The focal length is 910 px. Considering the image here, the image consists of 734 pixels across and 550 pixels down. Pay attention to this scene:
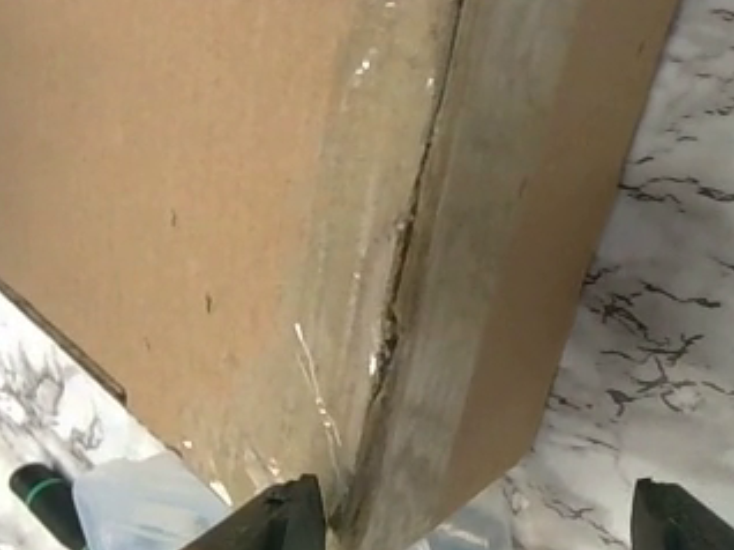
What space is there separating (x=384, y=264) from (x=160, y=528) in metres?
0.179

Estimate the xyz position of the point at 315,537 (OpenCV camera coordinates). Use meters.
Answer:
(-0.008, 0.041, 0.140)

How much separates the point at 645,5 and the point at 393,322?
67 millimetres

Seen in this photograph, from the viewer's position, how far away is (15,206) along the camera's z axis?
0.212 meters

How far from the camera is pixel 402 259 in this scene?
12.9 centimetres

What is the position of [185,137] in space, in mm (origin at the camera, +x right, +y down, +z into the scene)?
(-29, -22, 160)

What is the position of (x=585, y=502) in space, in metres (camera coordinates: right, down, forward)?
(0.048, 0.050, 0.193)

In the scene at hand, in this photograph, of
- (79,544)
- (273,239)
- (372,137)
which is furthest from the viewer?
(79,544)

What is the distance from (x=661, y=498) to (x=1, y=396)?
360 millimetres

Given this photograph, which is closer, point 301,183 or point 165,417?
point 301,183

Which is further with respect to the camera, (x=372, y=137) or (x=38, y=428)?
(x=38, y=428)

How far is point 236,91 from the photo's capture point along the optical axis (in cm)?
14.8

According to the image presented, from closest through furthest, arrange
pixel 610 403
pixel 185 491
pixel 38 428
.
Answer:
pixel 610 403 → pixel 185 491 → pixel 38 428

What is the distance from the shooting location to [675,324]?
0.167 m

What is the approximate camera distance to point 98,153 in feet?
0.596

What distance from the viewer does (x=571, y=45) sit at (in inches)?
5.33

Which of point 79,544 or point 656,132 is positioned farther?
point 79,544

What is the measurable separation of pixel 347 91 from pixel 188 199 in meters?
0.045

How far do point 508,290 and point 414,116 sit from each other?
4.4 centimetres

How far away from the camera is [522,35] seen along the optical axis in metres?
0.125

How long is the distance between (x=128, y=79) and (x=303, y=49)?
0.048 m

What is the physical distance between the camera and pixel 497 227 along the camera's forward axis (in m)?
0.142

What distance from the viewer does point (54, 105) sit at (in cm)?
19.0
